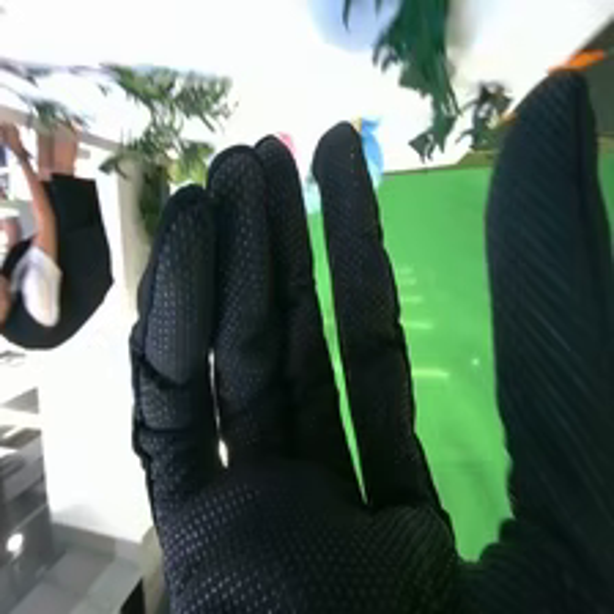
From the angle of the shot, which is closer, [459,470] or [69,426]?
[459,470]

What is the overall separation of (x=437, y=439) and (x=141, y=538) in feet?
9.53

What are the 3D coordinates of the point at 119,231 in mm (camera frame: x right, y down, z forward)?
(-1588, -344, 2562)

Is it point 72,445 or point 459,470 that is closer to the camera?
point 459,470

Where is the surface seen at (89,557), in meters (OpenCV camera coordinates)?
(-2.279, 1.468, 3.164)

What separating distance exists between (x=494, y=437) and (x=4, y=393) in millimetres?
6072

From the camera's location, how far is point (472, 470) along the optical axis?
1.34m

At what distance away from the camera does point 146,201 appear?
268.2 cm

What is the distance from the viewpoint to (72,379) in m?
2.97

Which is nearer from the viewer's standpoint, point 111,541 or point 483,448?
point 483,448

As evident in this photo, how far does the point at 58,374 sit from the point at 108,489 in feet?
2.62

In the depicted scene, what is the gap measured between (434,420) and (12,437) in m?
5.88

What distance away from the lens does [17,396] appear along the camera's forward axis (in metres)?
4.43

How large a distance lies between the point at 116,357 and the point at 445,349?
280.1 centimetres

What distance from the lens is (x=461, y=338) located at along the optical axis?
130.0 centimetres

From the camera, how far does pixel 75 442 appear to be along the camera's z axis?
3046 mm

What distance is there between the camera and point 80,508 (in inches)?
122.49

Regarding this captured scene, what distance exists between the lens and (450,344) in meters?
1.31

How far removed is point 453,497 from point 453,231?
2.162ft

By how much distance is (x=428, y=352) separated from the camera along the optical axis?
132.5 cm

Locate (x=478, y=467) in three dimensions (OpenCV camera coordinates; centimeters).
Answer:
(73.1, 39.7, 133.6)
